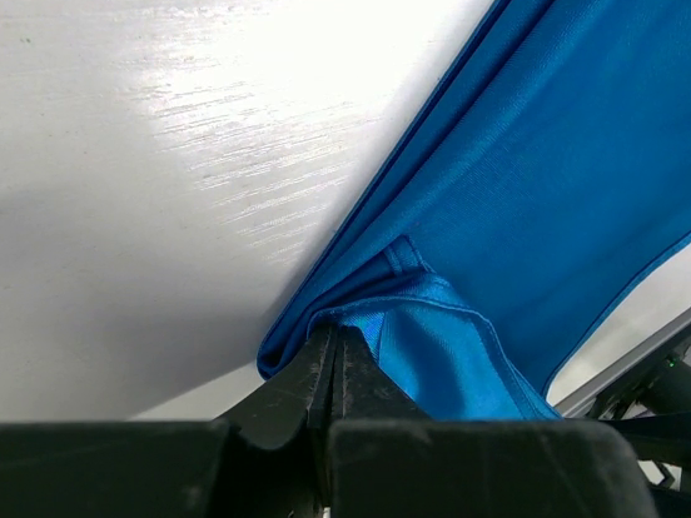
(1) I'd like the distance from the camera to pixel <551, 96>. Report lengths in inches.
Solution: I'd say 5.8in.
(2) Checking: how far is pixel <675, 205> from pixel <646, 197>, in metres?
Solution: Just about 0.039m.
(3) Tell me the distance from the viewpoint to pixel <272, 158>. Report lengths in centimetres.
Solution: Estimated at 11.0cm.
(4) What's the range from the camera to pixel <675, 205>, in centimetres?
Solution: Looks like 25.2cm.
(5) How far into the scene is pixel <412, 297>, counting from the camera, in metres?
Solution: Close to 0.149m.
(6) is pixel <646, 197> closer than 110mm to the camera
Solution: no
